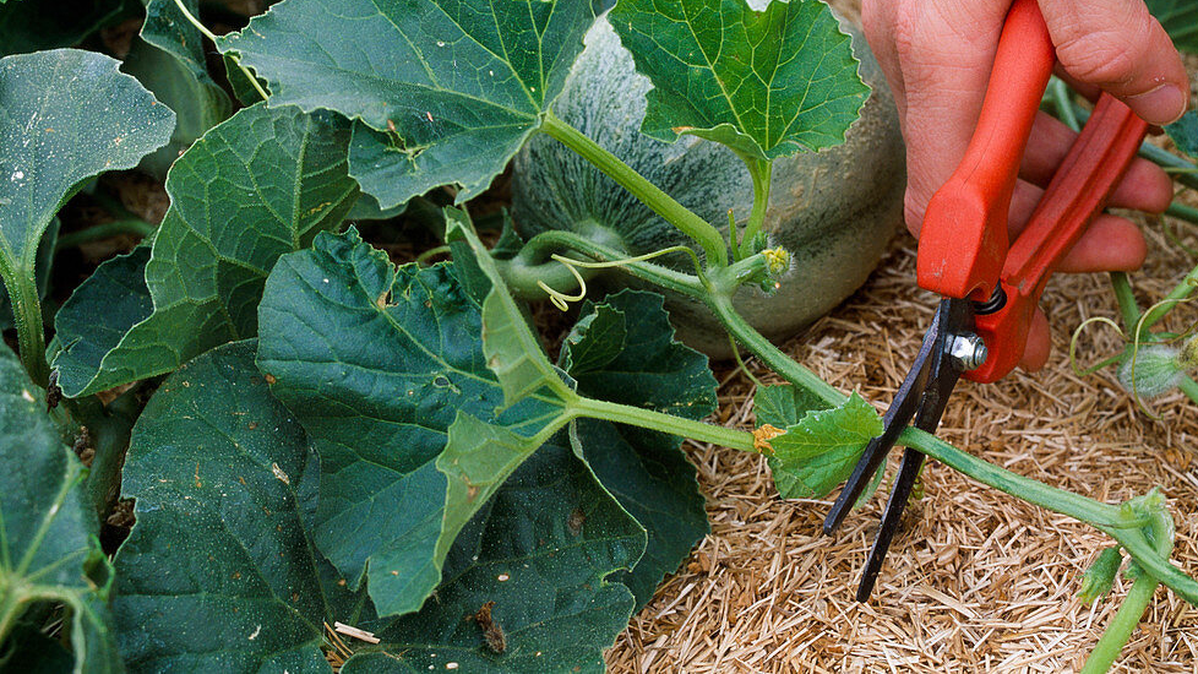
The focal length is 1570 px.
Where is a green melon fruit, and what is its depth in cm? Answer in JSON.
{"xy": [717, 183], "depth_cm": 53.2}
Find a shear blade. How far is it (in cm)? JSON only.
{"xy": [899, 417], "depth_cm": 44.2}
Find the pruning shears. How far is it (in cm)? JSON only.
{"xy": [991, 256], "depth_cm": 45.0}
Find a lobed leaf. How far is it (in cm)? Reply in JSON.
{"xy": [391, 407], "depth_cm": 44.5}
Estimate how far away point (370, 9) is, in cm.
46.0
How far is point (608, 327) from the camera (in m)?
0.478
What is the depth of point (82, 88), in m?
0.478
